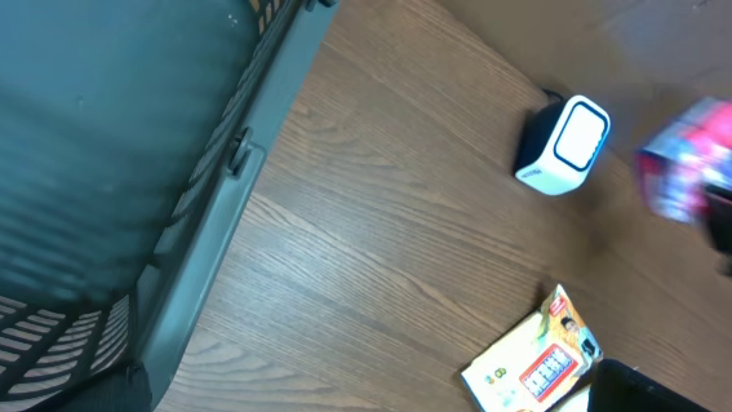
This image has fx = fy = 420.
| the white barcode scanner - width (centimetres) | 10.9 |
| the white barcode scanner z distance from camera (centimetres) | 57.5 |
